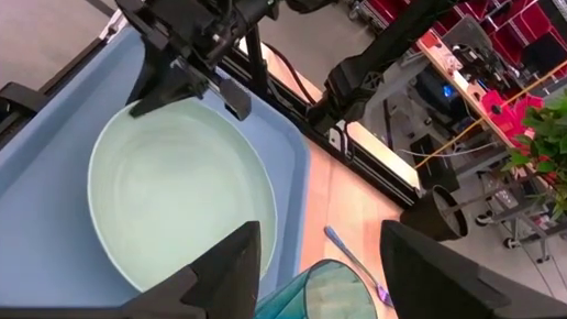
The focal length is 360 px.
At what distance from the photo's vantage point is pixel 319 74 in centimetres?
291.5

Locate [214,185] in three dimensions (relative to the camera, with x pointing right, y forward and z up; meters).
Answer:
(-0.089, 0.462, -0.034)

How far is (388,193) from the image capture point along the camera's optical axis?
77.0cm

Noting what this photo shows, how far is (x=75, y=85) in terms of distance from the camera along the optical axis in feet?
1.294

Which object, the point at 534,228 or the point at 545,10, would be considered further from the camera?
the point at 545,10

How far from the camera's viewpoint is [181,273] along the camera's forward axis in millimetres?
70

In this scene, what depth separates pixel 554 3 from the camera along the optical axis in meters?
3.778

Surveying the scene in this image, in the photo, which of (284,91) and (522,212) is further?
(522,212)

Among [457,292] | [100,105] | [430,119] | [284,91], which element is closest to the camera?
[457,292]

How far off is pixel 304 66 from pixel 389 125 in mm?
1009

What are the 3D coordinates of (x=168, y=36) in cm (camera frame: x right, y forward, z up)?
(-11.7, 36.5, 12.4)

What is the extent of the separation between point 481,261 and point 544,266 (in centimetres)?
159.7

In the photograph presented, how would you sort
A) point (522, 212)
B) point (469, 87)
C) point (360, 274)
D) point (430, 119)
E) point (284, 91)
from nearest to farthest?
point (360, 274) → point (284, 91) → point (469, 87) → point (522, 212) → point (430, 119)

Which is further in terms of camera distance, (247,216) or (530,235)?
(530,235)

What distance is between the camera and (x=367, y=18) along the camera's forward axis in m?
4.313

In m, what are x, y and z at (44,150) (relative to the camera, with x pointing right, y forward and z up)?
(-0.241, 0.356, 0.009)

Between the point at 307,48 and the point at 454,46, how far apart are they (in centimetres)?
113.0

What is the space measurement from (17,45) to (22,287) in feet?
4.531

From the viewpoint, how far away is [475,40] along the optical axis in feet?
8.680

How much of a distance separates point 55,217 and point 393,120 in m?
3.324

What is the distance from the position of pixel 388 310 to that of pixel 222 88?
0.452 m

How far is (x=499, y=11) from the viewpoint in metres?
3.915

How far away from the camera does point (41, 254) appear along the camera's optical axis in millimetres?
308
